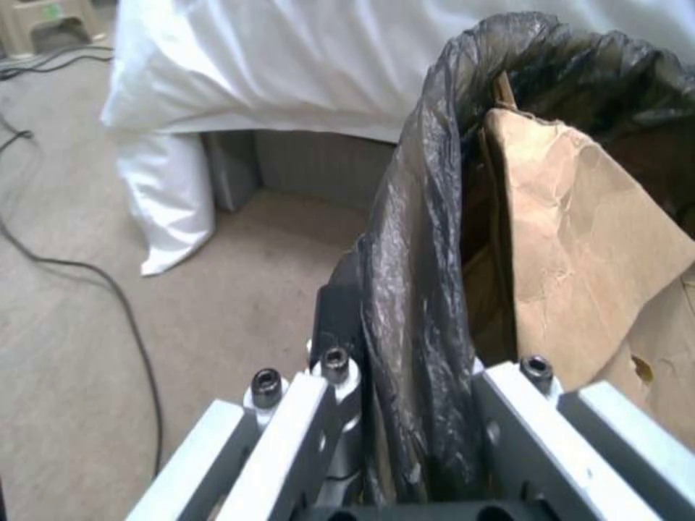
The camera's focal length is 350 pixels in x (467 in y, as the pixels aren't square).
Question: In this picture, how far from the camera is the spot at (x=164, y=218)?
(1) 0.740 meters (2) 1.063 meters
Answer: (1) 0.740 meters

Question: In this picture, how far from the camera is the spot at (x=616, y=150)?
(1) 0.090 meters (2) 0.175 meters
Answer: (2) 0.175 meters

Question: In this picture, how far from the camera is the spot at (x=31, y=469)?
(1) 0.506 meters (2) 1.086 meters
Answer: (1) 0.506 meters

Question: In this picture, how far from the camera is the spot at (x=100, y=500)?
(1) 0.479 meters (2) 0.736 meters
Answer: (1) 0.479 meters

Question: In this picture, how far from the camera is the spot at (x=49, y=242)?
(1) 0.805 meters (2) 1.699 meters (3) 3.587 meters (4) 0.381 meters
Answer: (1) 0.805 meters

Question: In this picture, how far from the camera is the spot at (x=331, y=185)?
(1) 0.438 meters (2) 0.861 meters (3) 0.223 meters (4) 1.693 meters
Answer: (2) 0.861 meters

